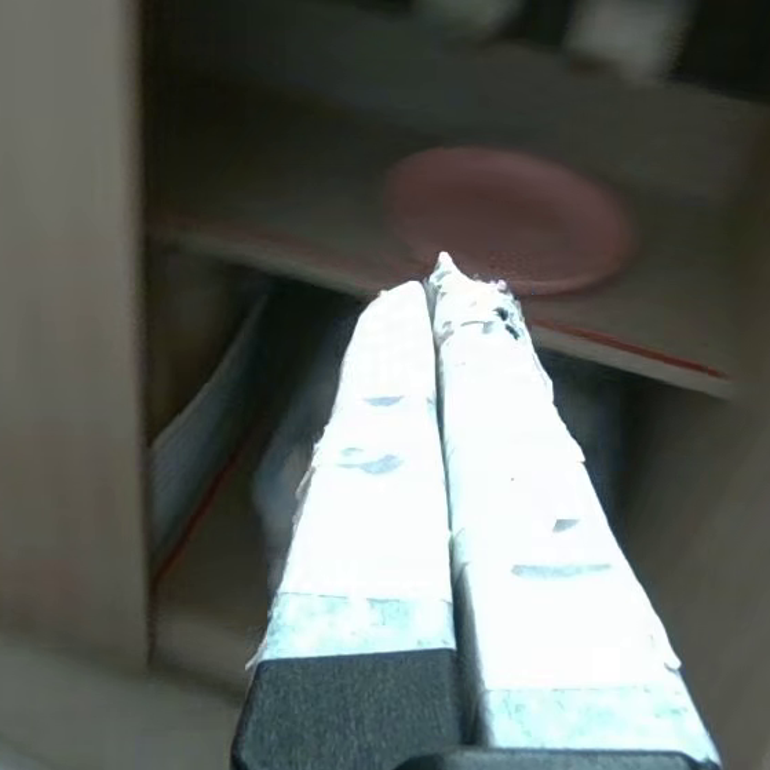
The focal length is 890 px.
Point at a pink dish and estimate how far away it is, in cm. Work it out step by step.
Pixel: (499, 207)
Opposite edges: (388, 183), (629, 255)
Size in the image = sqrt((629 - 388)**2 + (255 - 183)**2) = 252 px
Physical size ~ 20.1 cm
Distance from the camera = focal length * physical size / size in the image = 890 * 20.1 / 252 = 71.0 cm
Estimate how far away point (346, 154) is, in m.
0.802
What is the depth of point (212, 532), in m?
0.986
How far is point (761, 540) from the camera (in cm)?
49.8
